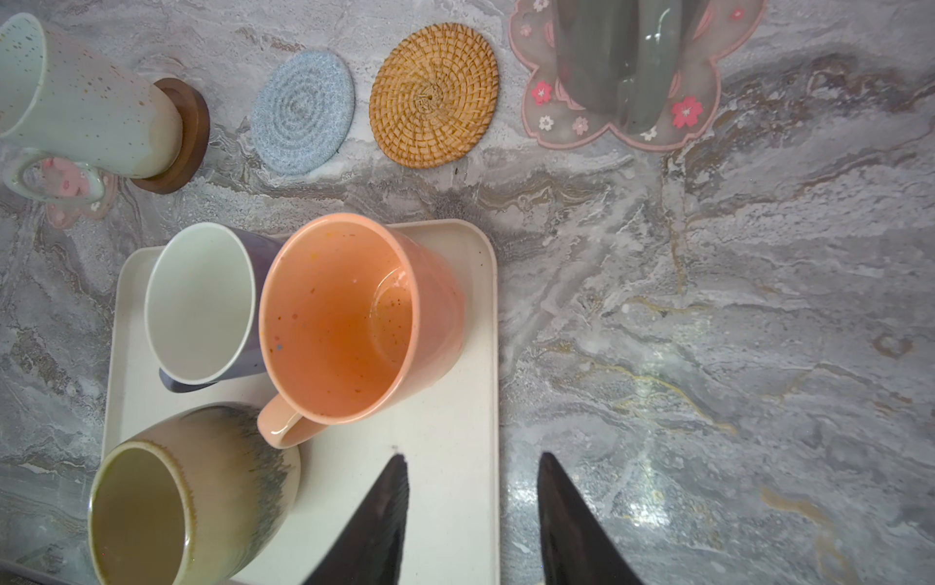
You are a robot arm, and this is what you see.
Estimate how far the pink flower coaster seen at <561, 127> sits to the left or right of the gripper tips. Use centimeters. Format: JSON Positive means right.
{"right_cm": 6.5}

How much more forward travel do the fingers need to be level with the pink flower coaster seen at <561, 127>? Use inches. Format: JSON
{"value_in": 7.2}

